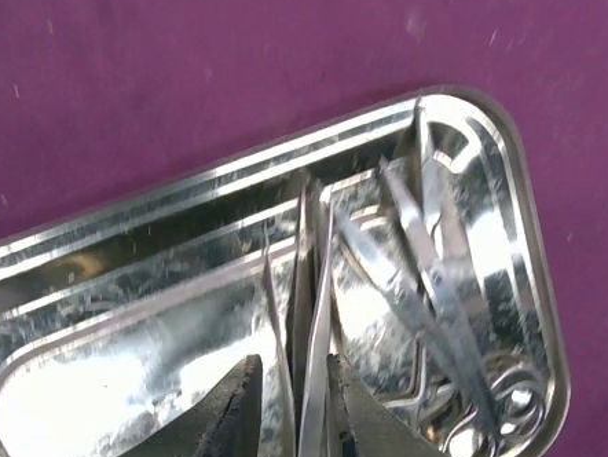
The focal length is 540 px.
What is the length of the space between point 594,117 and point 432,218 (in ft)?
0.27

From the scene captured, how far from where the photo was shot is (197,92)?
17.8 centimetres

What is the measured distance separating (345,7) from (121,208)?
100mm

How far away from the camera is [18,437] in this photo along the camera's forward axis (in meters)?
0.18

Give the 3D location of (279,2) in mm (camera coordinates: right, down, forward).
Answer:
(-8, -73, 181)

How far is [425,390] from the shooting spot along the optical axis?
0.689ft

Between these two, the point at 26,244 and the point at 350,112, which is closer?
the point at 26,244

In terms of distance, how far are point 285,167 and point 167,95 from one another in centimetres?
4.4

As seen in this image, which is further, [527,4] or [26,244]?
[527,4]

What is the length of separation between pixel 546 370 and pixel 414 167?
0.11m

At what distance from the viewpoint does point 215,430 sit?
0.296 ft

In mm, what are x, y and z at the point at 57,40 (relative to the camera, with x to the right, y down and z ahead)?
(-73, -56, 166)

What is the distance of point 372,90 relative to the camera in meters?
0.19

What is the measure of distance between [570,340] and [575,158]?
0.260 feet

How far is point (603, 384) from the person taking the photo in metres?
0.24

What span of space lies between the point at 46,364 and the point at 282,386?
8.1 cm

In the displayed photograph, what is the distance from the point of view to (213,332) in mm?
189

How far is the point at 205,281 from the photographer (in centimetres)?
18.6

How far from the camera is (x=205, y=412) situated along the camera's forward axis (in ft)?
0.32

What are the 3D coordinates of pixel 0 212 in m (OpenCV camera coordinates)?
(-0.093, -0.005, 0.168)

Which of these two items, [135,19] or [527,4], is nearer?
[135,19]
